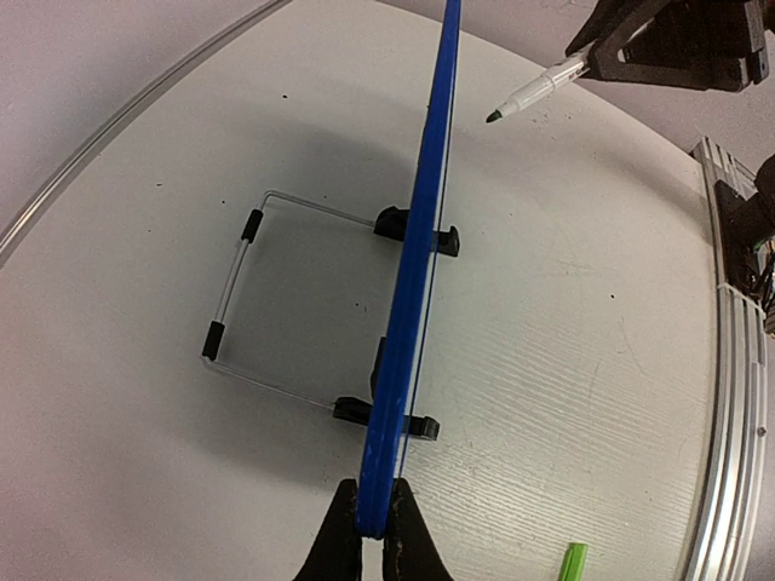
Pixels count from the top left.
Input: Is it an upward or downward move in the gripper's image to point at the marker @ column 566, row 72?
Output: Shift up.
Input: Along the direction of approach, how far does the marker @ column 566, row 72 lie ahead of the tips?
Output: 11.5 cm from the fingertips.
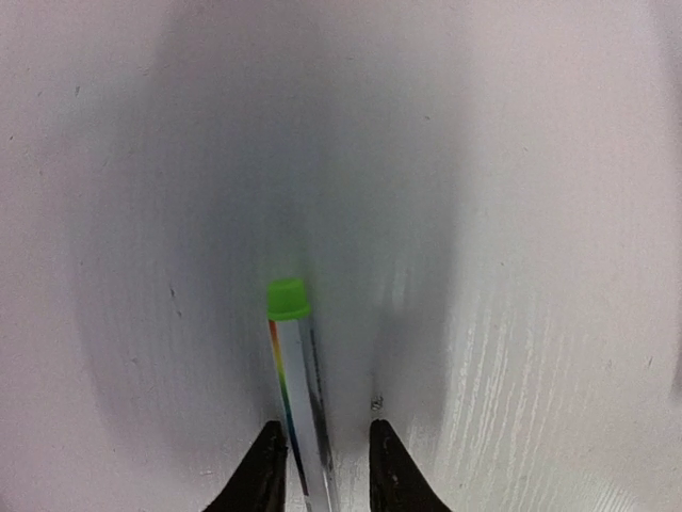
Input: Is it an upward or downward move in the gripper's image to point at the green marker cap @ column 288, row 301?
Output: Shift up.
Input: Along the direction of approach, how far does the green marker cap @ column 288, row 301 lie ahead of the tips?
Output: 1.2 cm from the fingertips.
